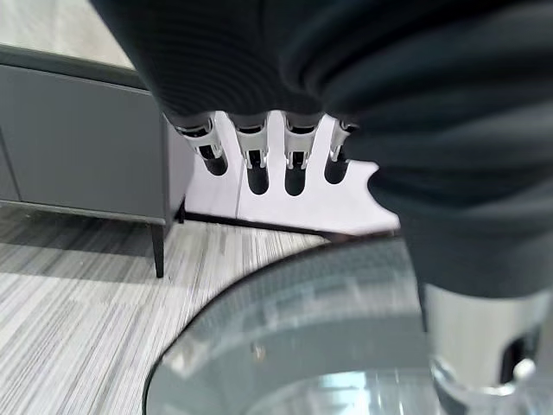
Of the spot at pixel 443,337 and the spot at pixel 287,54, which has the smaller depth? the spot at pixel 287,54
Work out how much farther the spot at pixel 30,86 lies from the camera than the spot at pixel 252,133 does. 39 cm
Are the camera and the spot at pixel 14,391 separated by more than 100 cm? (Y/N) N
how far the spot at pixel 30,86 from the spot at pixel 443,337 76 cm
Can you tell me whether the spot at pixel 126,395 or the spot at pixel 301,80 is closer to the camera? the spot at pixel 301,80
